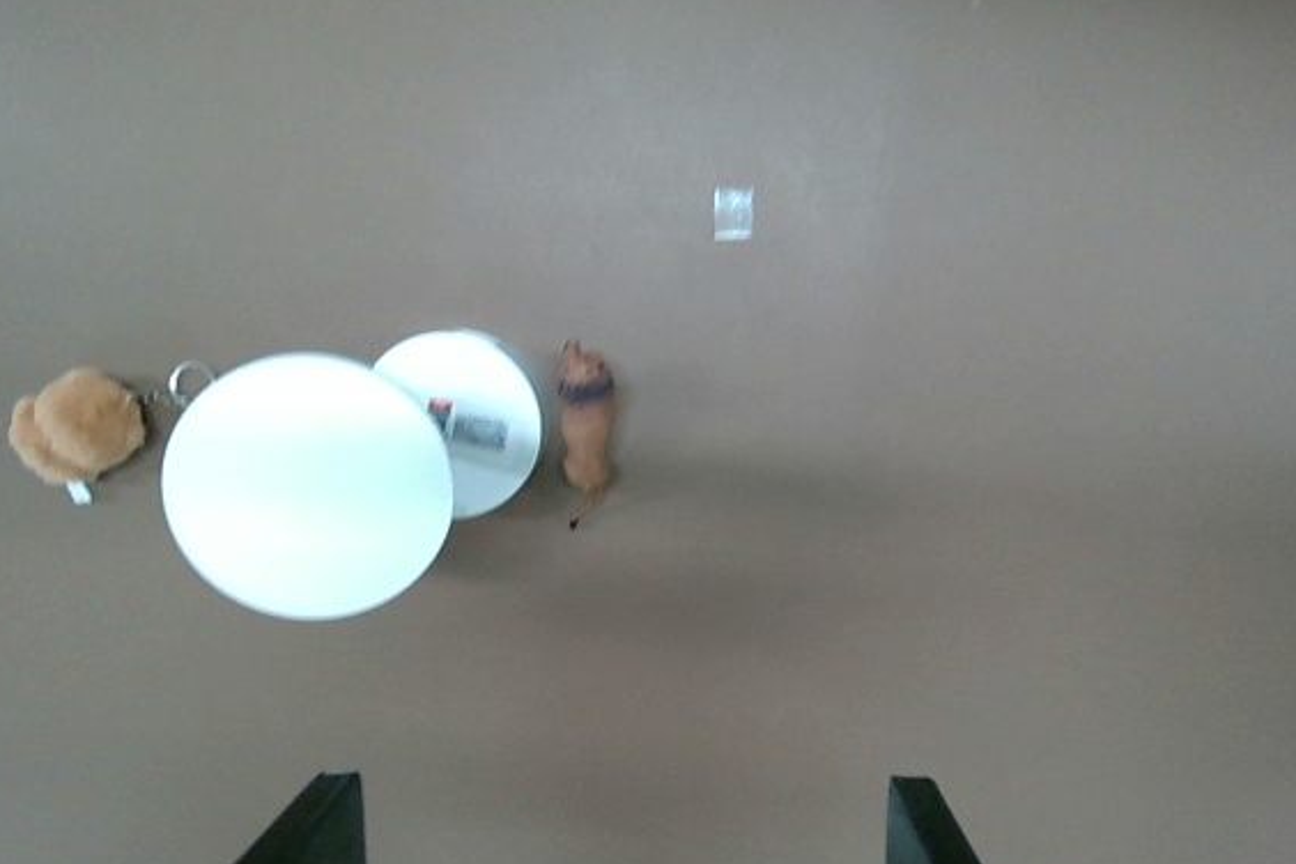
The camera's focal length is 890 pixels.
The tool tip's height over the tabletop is 17.2 inches.
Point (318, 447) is 8.5 inches above the tabletop.
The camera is 23.1 inches above the tabletop.
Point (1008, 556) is 0.0 inches above the tabletop.
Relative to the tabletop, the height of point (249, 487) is 8.7 inches.
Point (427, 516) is 8.1 inches above the tabletop.
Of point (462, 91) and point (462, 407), point (462, 91) is lower.
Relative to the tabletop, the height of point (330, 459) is 8.5 inches.
